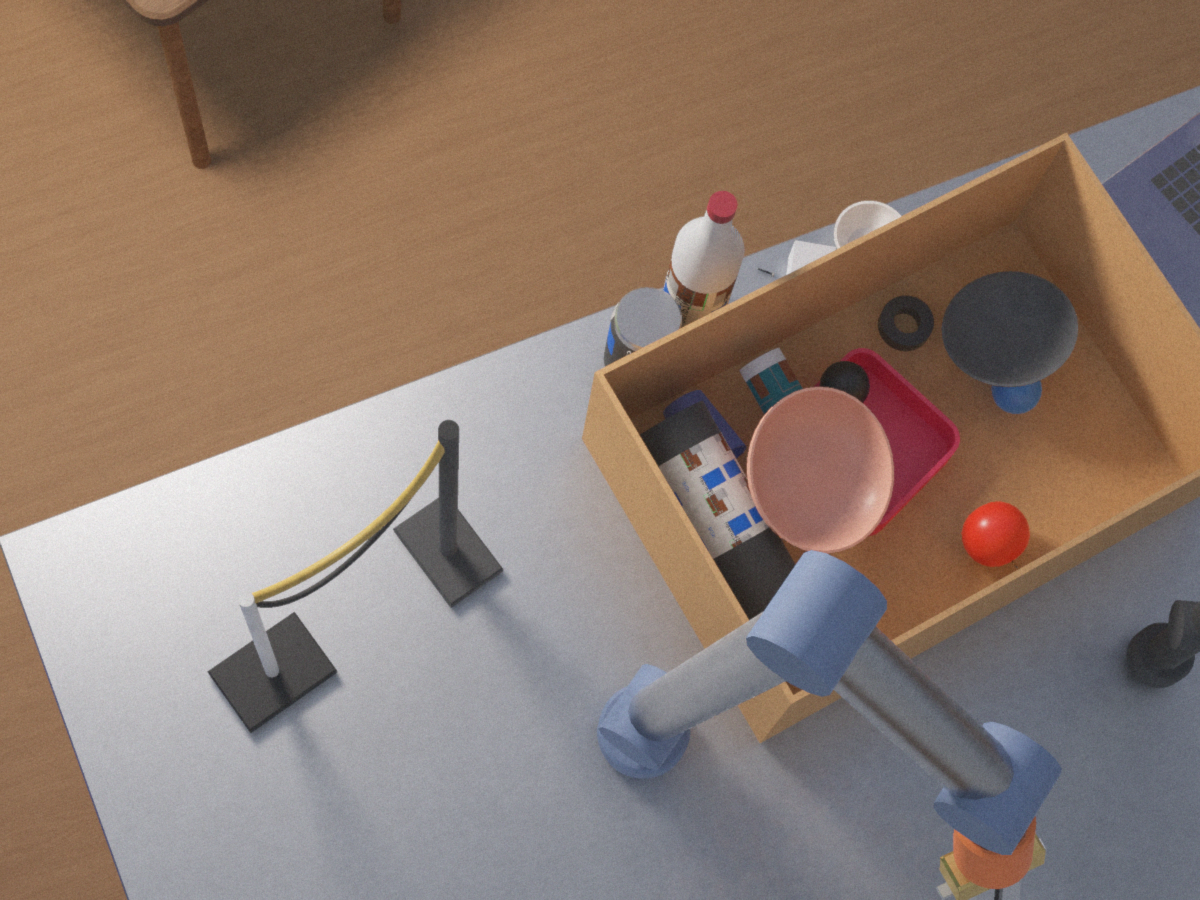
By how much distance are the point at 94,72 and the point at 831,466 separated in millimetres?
1486

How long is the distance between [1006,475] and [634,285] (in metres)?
0.90

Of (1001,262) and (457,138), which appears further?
(457,138)

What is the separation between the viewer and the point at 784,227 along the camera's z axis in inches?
126.66

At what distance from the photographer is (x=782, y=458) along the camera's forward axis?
2301 mm

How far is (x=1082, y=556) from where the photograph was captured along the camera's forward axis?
2334 mm

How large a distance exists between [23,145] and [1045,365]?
1623mm

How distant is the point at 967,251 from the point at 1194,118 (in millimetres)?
342

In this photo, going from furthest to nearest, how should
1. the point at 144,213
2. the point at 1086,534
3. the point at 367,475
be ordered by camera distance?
the point at 144,213 → the point at 367,475 → the point at 1086,534

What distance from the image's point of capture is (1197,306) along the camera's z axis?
8.196 feet

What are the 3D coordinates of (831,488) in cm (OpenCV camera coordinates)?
(25.6, 4.3, 232.4)

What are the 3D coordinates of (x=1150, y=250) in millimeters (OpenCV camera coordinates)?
(659, -239, 2517)

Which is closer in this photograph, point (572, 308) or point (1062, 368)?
point (1062, 368)

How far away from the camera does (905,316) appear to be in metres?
2.48

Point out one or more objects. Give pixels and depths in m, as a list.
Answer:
- ball (847,379): 2.352 m
- bowl (820,470): 2.320 m

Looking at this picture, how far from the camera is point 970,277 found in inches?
98.39

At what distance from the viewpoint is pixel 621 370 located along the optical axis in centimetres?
221.8

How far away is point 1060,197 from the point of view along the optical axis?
94.19 inches
